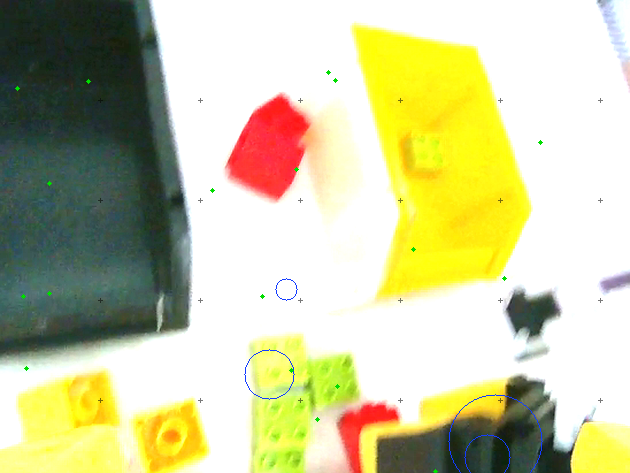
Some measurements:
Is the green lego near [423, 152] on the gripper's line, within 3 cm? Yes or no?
No
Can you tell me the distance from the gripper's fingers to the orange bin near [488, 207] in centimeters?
30 cm
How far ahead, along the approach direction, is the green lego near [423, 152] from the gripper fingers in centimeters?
31 cm
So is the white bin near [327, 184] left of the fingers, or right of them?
Left
